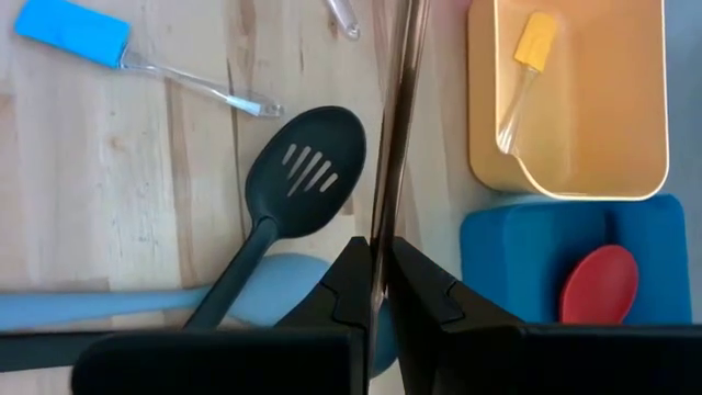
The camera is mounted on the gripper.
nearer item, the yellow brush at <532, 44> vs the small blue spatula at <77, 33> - the small blue spatula
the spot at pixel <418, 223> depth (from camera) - 30.3 cm
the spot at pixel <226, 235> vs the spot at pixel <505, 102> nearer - the spot at pixel <226, 235>
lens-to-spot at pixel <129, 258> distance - 24.0 cm
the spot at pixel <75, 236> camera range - 23.1 cm
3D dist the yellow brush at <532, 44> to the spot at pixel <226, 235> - 32.3 cm
